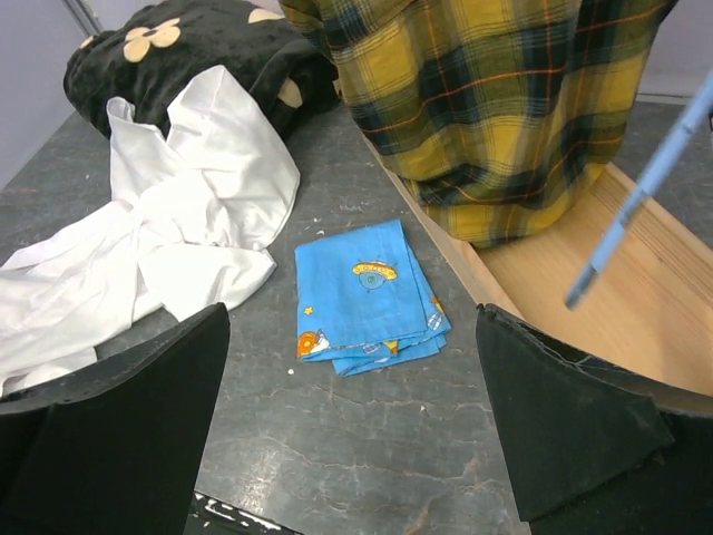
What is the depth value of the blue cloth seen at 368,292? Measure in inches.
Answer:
approximately 21.4 inches
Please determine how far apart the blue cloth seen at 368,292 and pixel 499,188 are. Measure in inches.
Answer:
approximately 7.8 inches
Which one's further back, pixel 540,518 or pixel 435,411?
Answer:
pixel 435,411
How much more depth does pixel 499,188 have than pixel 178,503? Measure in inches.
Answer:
approximately 13.4 inches
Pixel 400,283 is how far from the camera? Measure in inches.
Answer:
approximately 21.5 inches
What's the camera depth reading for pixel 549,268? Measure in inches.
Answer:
approximately 21.0 inches
